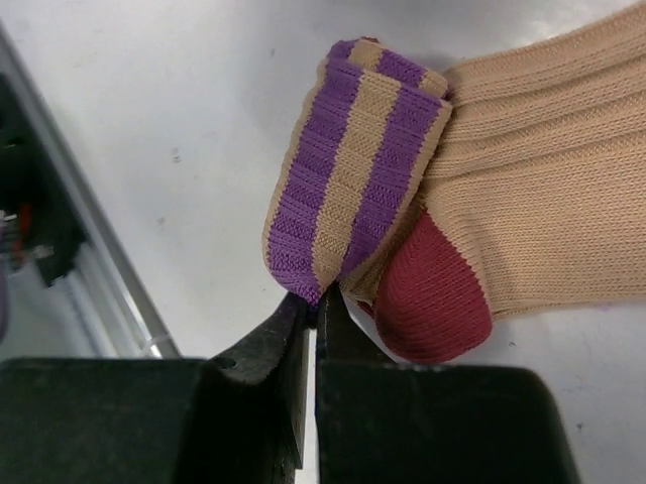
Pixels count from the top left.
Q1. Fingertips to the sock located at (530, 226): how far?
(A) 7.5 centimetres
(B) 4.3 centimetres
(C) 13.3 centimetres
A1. A

